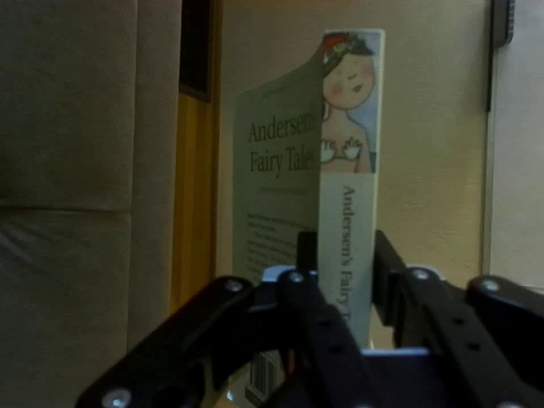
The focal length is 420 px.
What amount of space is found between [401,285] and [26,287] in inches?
8.42

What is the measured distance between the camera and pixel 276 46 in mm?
1444

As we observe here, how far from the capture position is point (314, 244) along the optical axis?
15.3 cm

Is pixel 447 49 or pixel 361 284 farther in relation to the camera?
pixel 447 49

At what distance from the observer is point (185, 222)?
1508 millimetres

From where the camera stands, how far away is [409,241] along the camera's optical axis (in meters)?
1.28

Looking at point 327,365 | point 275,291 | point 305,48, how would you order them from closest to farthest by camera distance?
point 327,365 < point 275,291 < point 305,48

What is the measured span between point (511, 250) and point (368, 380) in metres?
1.27

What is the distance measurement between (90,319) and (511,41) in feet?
4.20

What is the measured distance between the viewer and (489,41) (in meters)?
1.16

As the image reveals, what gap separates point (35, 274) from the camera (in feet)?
0.79

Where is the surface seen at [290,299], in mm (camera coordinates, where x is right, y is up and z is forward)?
(5, -26, 115)

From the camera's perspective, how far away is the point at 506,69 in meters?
1.15

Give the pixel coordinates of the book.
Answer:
[348, 226]

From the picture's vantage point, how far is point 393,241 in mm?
1297

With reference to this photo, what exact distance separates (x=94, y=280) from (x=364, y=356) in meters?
0.21

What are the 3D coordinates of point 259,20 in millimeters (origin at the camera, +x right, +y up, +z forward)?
(-45, 653, 1483)

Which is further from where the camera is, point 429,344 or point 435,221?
point 435,221
